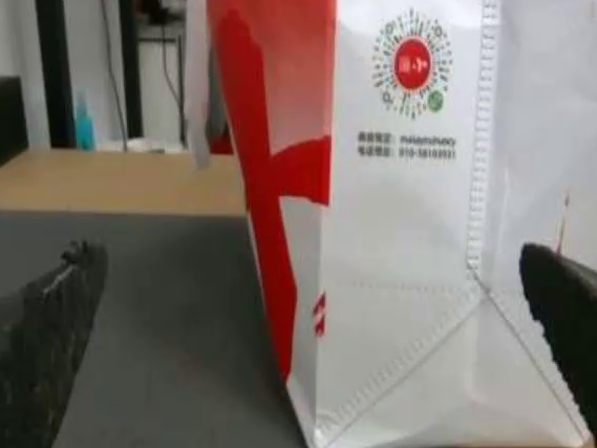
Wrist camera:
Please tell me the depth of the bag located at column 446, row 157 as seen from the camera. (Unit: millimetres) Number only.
303
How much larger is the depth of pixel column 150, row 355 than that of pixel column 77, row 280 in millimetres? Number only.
319
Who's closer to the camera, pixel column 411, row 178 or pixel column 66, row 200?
pixel column 411, row 178
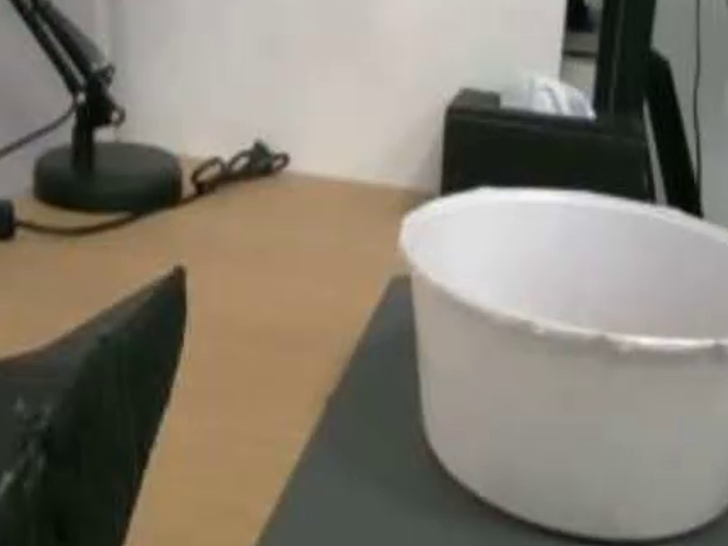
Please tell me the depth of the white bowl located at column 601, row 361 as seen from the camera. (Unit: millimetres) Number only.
362
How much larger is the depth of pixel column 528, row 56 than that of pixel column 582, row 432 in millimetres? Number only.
528
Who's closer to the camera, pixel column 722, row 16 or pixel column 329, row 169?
pixel column 329, row 169
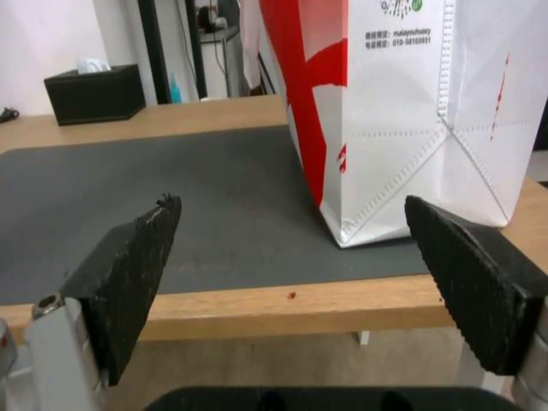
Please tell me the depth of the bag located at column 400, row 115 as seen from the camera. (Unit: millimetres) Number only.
263
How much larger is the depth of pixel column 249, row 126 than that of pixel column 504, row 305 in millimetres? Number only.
559
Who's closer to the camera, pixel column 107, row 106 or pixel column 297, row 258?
pixel column 297, row 258
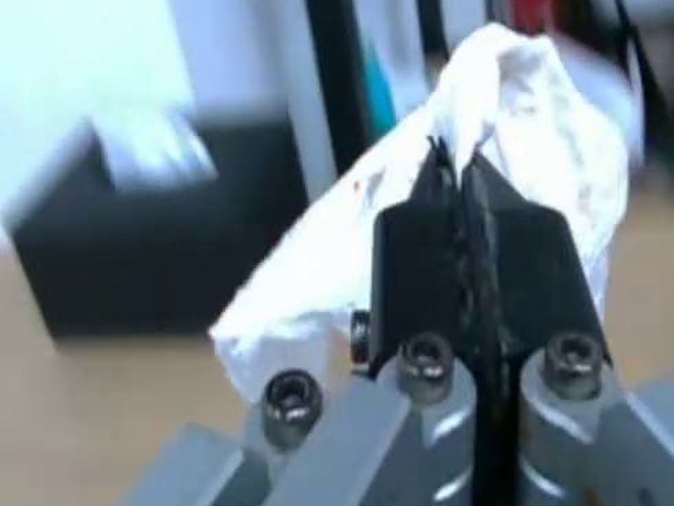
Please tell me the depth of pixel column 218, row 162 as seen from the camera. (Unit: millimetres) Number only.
524
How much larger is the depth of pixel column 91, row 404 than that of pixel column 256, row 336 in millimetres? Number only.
348
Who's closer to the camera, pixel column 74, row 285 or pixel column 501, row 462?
pixel column 501, row 462
